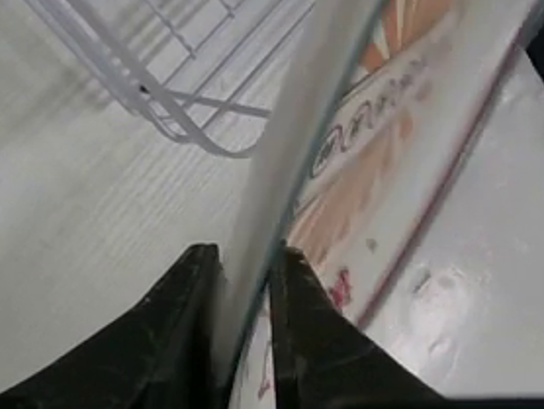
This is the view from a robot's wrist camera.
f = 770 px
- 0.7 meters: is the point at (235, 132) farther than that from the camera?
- No.
